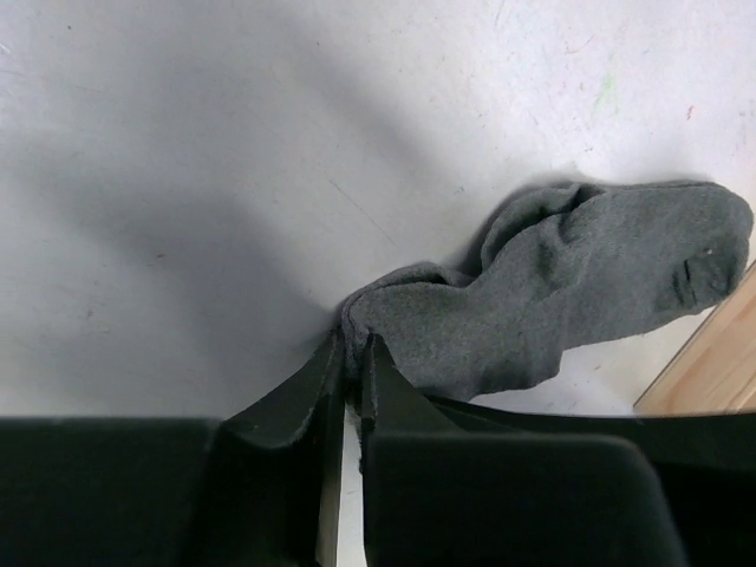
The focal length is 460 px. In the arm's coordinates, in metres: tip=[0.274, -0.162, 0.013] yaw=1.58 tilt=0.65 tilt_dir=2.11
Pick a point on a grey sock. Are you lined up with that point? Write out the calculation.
Grey sock: pixel (588, 262)
Spot straight below the gripper: (349, 332)
Gap right in the image ≈ 0.112 m
Gap up in the image ≈ -0.002 m
Image right, in the arm's axes = (cos(yaw), sin(yaw)) = (cos(1.58), sin(1.58)) = (-0.009, 1.000)
Image up, in the arm's axes = (-sin(yaw), cos(yaw)) = (-1.000, -0.009)
Move = gap right × image right + gap up × image up = 0.112 × (-0.009, 1.000) + (-0.002) × (-1.000, -0.009) = (0.001, 0.112) m
New position = tip + move = (0.274, -0.162) + (0.001, 0.112) = (0.275, -0.050) m
Length of the move = √(0.001² + 0.112²) = 0.112 m
Lined up (within 0.02 m)? 0.112 ≥ 0.02, so no
